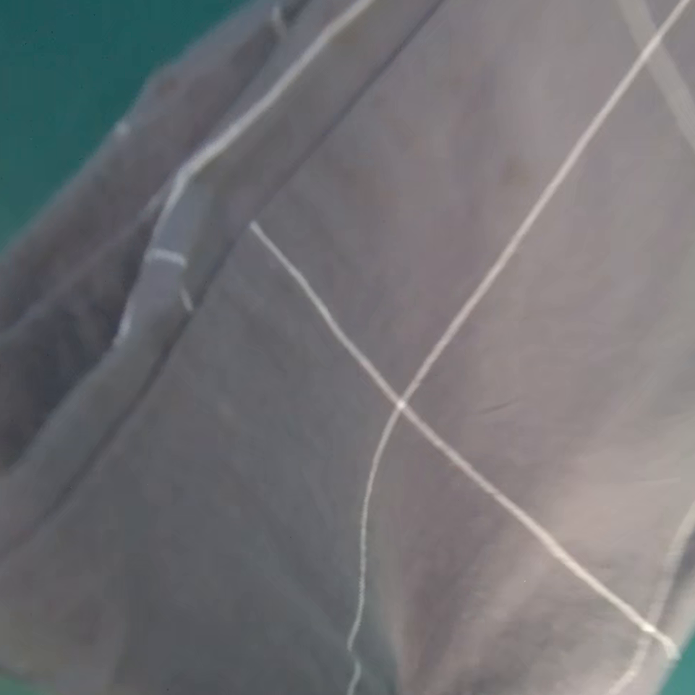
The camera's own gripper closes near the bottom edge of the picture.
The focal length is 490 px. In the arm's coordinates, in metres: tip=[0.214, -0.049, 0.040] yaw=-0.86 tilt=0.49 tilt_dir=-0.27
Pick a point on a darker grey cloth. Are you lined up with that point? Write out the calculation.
Darker grey cloth: at (517, 279)
Spot straight below the gripper: (327, 612)
Gap right in the image: about 0.043 m
Gap up in the image: about 0.075 m
Image right, in the arm's axes = (cos(yaw), sin(yaw)) = (cos(-0.86), sin(-0.86)) = (0.652, -0.758)
Image up, in the arm's axes = (-sin(yaw), cos(yaw)) = (0.758, 0.652)
Move = gap right * image right + gap up * image up = 0.043 * (0.652, -0.758) + 0.075 * (0.758, 0.652) = (0.085, 0.016) m
Goal = tip + move = (0.214, -0.049) + (0.085, 0.016) = (0.299, -0.033) m
Length of the move = sqrt(0.085^2 + 0.016^2) = 0.086 m
Lined up (within 0.02 m)? 0.086 >= 0.02, so no
